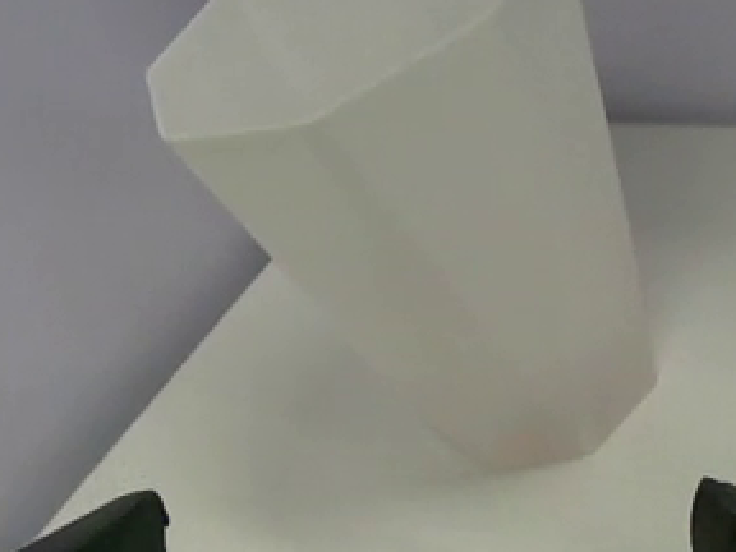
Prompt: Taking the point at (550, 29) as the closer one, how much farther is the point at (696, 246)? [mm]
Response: 231 mm

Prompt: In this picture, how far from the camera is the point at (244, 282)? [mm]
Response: 943 mm

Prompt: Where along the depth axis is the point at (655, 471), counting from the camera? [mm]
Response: 561 mm

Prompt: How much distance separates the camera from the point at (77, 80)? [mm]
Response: 813 mm

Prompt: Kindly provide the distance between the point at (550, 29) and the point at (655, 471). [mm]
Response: 260 mm

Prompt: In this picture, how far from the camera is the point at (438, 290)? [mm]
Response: 489 mm

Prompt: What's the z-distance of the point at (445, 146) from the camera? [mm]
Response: 438 mm

